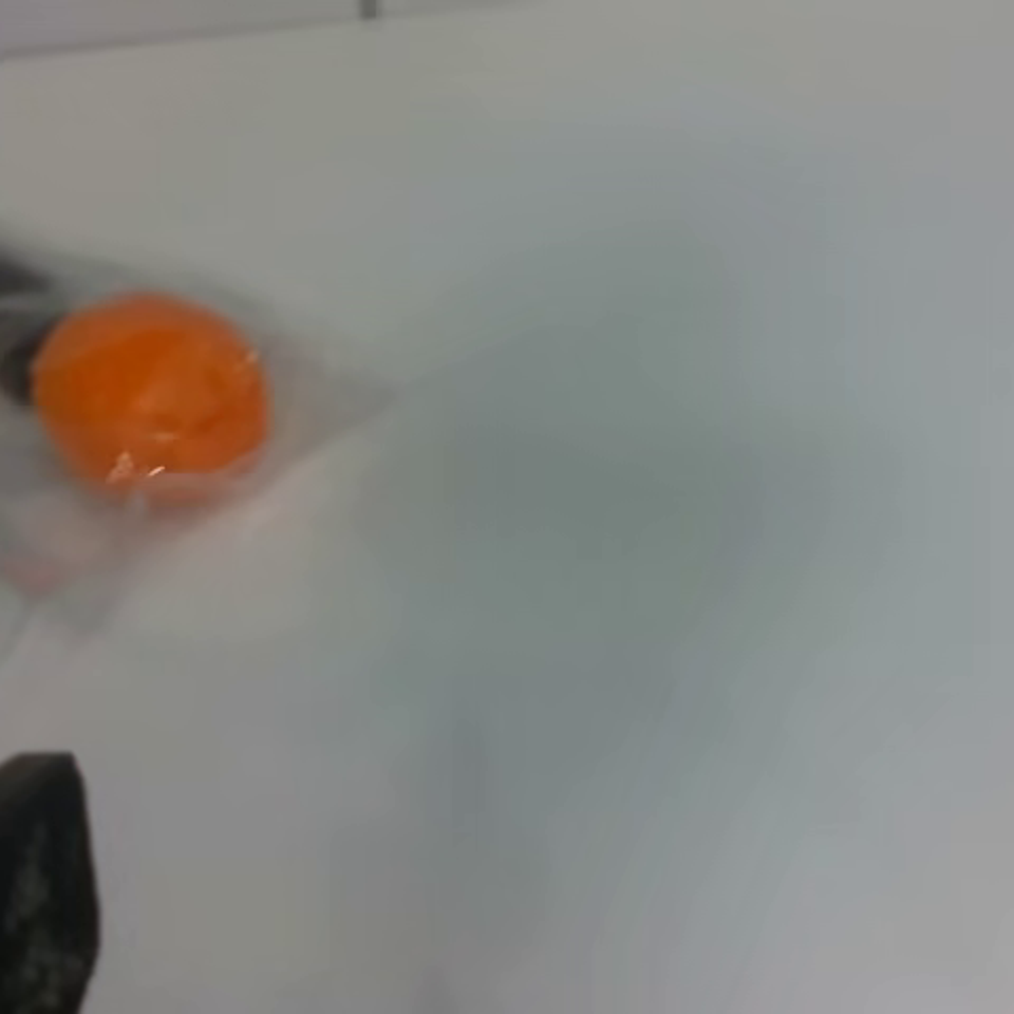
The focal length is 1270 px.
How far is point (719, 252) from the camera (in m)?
0.514
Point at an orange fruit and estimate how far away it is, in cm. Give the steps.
Pixel: (151, 393)
Edge pixels: (98, 304), (212, 492)
Apparent size = sqrt((212 - 98)^2 + (492 - 304)^2) = 220 px
Real size: about 7.5 cm
Depth = focal length * real size / apparent size = 1270 * 7.5 / 220 = 43.3 cm
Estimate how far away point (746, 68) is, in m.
0.567
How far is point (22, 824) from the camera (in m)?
0.105
